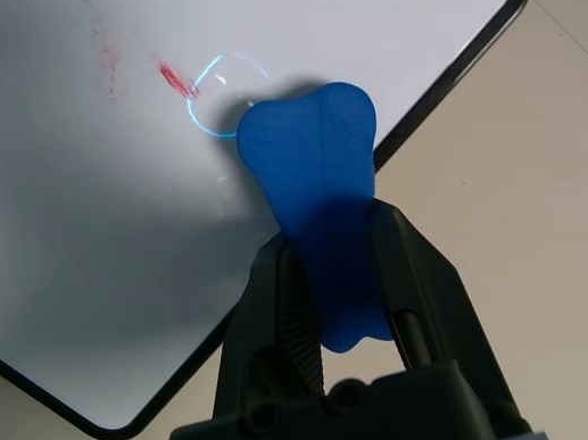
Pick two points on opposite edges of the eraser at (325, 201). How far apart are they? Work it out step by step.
Real size ≈ 7.5 cm
Opposite edges: (298, 97), (361, 339)
Size in the image = √((361 - 298)² + (339 - 97)²) = 250 px
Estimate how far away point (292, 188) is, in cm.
12.4
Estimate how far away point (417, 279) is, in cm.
9.2
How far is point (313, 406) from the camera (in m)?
0.065
